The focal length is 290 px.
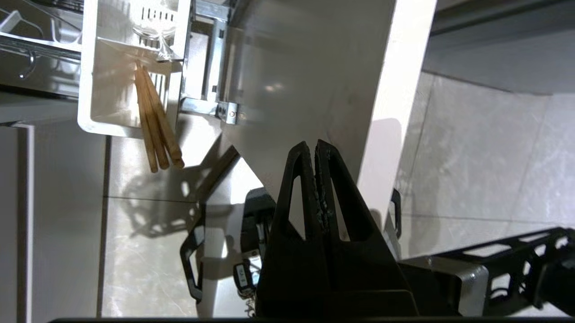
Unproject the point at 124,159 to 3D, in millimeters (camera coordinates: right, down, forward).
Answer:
(-479, -22, 871)

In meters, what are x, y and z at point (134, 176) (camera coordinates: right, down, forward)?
(-0.464, 0.030, 0.897)

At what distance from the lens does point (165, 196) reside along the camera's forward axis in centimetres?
94.7

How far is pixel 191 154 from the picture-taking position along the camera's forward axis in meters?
0.920

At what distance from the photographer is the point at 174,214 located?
97.8cm

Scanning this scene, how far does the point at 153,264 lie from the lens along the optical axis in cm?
102.1

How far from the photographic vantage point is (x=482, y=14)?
62.7 centimetres

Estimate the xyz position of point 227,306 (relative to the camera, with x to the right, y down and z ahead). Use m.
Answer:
(-0.163, 0.392, 0.818)

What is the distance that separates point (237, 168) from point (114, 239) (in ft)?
1.833

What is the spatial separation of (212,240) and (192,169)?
0.286 m

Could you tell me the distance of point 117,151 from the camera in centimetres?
85.7

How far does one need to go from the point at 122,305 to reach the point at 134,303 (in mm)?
38

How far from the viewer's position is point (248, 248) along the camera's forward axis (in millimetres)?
776

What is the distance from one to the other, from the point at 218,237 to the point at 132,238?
1.327ft

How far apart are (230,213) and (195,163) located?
0.281 metres

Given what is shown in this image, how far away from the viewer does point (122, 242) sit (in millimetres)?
963

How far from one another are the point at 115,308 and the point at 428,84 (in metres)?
1.372

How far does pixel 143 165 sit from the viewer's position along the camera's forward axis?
89.1 centimetres
